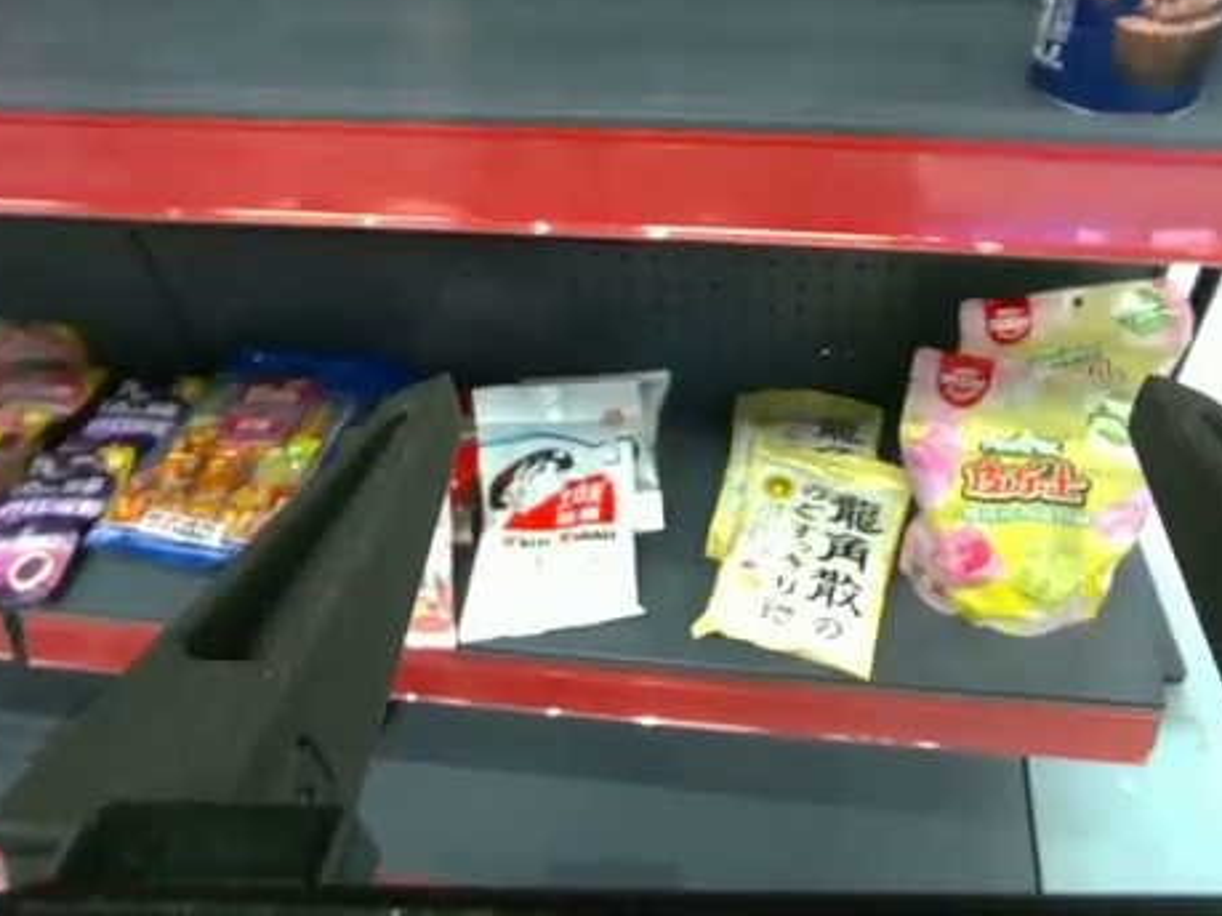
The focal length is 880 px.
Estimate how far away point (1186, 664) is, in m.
1.177
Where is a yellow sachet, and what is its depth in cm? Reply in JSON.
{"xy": [808, 568], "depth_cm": 67.8}
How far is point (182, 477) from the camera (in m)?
0.745
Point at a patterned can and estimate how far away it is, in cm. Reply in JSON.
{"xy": [1132, 9], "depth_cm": 30.5}
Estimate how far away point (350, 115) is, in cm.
34.6
